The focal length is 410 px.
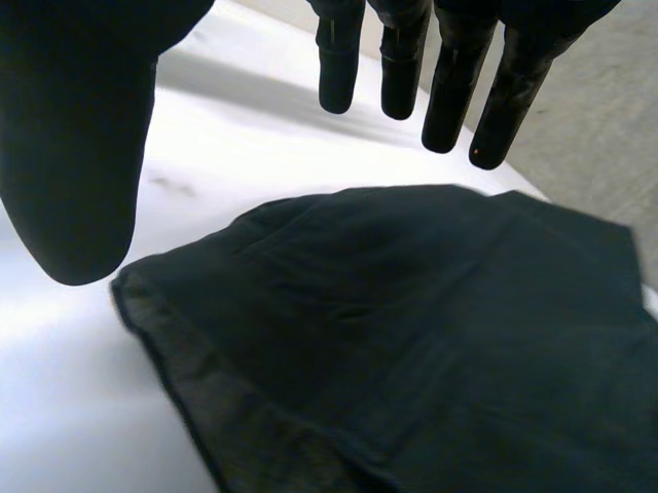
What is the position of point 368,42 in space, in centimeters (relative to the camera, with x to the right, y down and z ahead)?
(9.2, -42.8, 86.0)

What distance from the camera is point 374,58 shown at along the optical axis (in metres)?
0.889

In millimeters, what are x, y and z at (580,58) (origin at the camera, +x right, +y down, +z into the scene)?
(421, -306, 663)

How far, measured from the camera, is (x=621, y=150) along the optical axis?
2.049ft

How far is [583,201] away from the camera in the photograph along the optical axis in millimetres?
665

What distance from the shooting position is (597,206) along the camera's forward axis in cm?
65.0

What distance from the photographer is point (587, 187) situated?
2.167 feet

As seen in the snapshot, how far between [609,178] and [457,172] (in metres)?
0.262

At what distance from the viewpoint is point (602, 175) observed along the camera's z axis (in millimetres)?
644

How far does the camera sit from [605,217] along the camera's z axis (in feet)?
2.105

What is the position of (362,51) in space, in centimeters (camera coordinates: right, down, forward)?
(7.9, -41.1, 86.6)

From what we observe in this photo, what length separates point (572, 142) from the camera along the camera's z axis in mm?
676

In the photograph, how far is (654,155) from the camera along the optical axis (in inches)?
23.39
